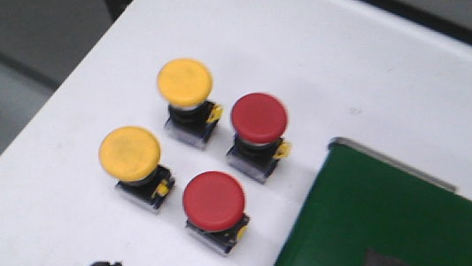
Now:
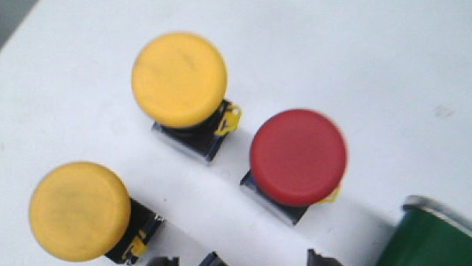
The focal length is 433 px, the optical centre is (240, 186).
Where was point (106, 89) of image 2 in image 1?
[133, 107]
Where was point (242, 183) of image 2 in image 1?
[228, 155]
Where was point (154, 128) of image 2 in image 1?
[168, 123]
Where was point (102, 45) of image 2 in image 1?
[129, 81]
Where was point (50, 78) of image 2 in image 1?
[95, 102]
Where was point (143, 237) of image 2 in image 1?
[165, 183]
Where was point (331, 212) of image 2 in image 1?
[288, 175]
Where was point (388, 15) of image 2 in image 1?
[315, 55]
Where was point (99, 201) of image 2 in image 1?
[142, 145]
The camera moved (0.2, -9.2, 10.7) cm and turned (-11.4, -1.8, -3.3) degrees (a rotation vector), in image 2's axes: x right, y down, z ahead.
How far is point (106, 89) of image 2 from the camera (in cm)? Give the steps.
In image 1: (133, 107)
Lens distortion: small
Corrected for the turn = (133, 107) rotated by (11.4, 1.8, 3.3) degrees = (149, 8)
Parallax in y = 8 - 89 = -81 px
Pixels from centre = 8 - 186 = -178 px
Depth = (focal length * move down - pixels from centre * move ahead) / parallax = (433 * (-9.2) - (-178) * 10.7) / (-81) = (-3983.6 - (-1904.6)) / (-81) = -2079 / (-81) = 25.7 cm
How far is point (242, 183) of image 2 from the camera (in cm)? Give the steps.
In image 1: (228, 155)
Lens distortion: small
Corrected for the turn = (228, 155) rotated by (11.4, 1.8, 3.3) degrees = (246, 66)
Parallax in y = 66 - 183 = -117 px
Pixels from centre = 66 - 186 = -120 px
Depth = (focal length * move down - pixels from centre * move ahead) / parallax = (433 * (-9.2) - (-120) * 10.7) / (-117) = (-3983.6 - (-1284)) / (-117) = -2699.6 / (-117) = 23.1 cm
